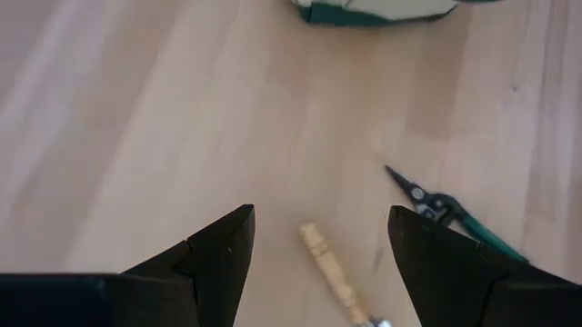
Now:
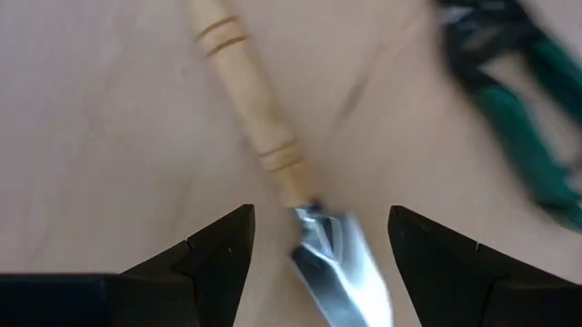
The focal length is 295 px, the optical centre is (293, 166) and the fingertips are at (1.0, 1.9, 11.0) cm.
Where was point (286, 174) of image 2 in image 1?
[356, 309]
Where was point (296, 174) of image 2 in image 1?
[359, 305]
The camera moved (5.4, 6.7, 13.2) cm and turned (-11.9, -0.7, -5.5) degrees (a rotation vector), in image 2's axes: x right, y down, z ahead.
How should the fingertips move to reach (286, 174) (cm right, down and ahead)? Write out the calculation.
Same point in image 1: (356, 309)
Lens distortion: small
Corrected for the turn = (356, 309) rotated by (11.9, 0.7, 5.5) degrees = (345, 245)
Parallax in y = 245 − 174 = 71 px
Pixels from centre = 245 − 166 = 79 px
Depth = (focal length × move down − pixels from centre × move ahead) / parallax = (295 × 6.7 − 79 × 13.2) / 71 = (1976.5 − 1042.8) / 71 = 933.7 / 71 = 13.2 cm
Right of the camera = (x − centre x) × depth / focal length = (286 − 293) × 13.2 / 295 = -0.3 cm
Down from the camera = (y − centre y) × depth / focal length = (174 − 166) × 13.2 / 295 = 0.4 cm
From the fingertips = (right, down, depth) − fingertips = (-0.3, 0.4, 13.2) − (1.0, 1.9, 11.0) = (-1.3, -1.5, 2.2) cm
Would closing now pinch that exact spot? no
